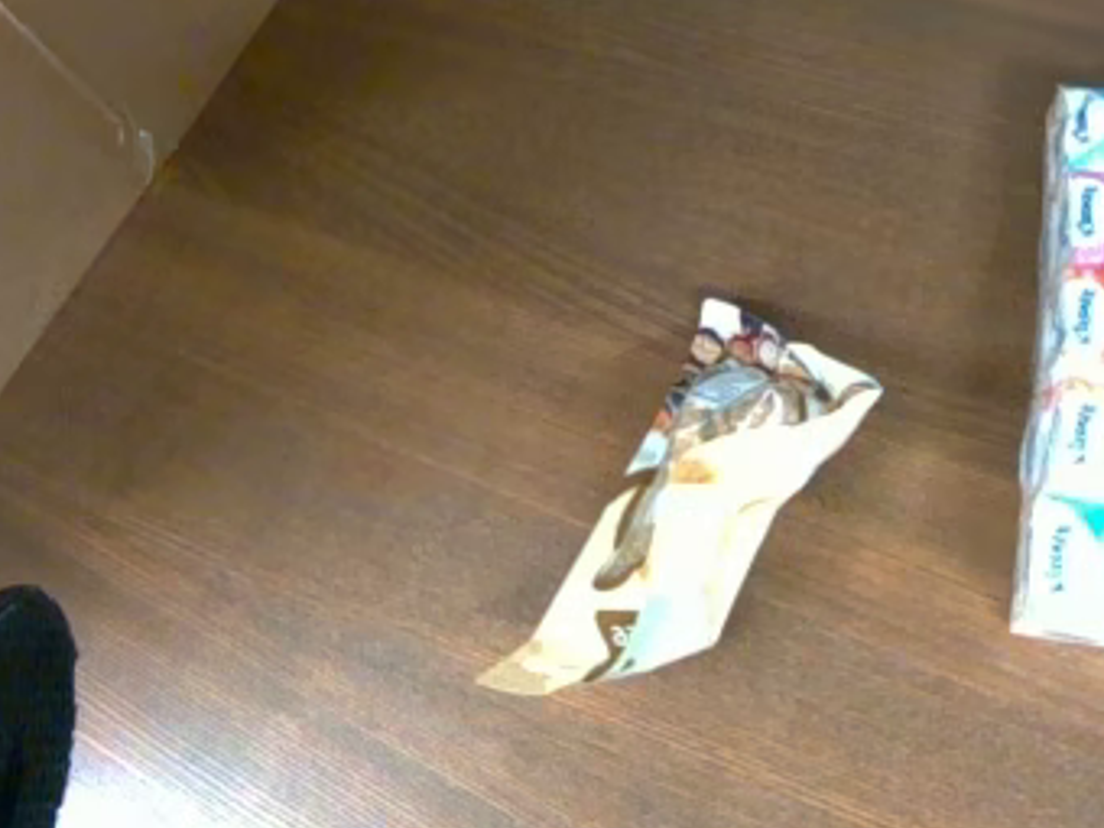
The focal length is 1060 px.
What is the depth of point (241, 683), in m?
0.511
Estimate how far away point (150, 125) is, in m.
0.652
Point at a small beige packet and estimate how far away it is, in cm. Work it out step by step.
Location: (767, 404)
Opposite edges: (592, 681), (795, 344)
Span in the image = √((795 − 592)² + (681 − 344)²) = 393 px
Physical span ≈ 17.6 cm
Distance from the camera = focal length × physical span / span in the image = 1060 × 17.6 / 393 = 47.5 cm
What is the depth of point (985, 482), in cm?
50.7
